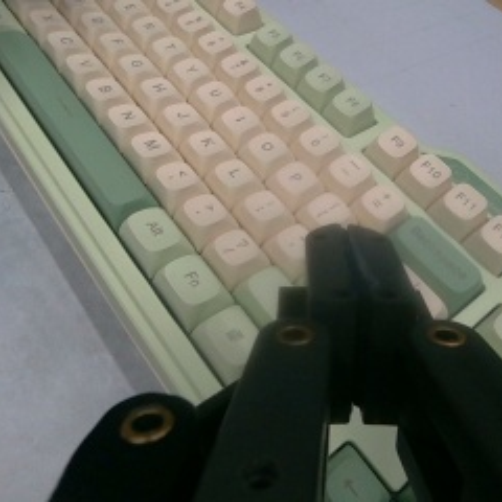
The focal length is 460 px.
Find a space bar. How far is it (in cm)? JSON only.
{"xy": [111, 183], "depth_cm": 16.1}
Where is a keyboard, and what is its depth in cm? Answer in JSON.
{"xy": [203, 145], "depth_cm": 17.8}
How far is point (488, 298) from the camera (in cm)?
16.4
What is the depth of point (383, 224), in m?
0.17
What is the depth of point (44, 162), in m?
0.17
